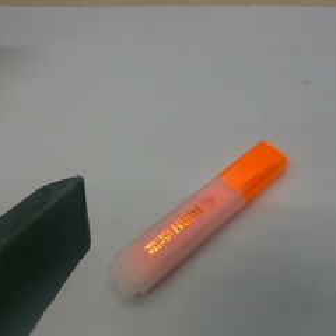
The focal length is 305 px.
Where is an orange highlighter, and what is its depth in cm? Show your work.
Location: (199, 219)
Edges: (116, 287), (279, 150)
Size in the image = √((279 - 116)² + (287 - 150)²) = 213 px
Actual size ≈ 12.4 cm
Depth = focal length · actual size / size in the image = 305 · 12.4 / 213 = 17.8 cm
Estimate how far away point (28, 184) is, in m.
0.209
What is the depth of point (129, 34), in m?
0.314
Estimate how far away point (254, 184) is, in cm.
18.1
